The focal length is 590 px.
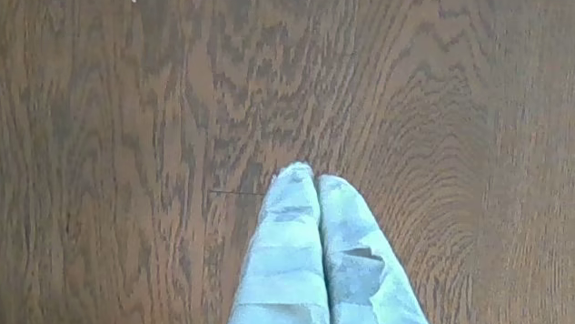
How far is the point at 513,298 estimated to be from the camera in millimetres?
567

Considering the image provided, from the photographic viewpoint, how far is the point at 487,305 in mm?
565

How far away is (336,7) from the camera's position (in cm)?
56.4

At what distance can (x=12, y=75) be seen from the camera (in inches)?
21.43

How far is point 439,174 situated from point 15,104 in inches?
15.88

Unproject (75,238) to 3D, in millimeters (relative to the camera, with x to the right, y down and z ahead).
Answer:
(-201, 73, 542)

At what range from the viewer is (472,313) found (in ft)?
1.851

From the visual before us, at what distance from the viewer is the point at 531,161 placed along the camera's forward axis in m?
0.571

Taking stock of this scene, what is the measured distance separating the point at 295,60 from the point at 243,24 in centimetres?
5.9

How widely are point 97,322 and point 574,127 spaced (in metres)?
0.491

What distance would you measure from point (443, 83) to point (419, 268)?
6.89 inches

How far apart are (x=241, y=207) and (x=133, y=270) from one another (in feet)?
0.389

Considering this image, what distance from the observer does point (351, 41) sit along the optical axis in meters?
0.564

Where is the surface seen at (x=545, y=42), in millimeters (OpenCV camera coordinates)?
(241, -111, 575)

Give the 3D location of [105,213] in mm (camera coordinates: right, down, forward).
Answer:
(-172, 49, 545)

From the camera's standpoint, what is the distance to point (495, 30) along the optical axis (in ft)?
1.877

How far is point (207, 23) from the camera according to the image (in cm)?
55.7

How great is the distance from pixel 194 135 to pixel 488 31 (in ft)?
0.954
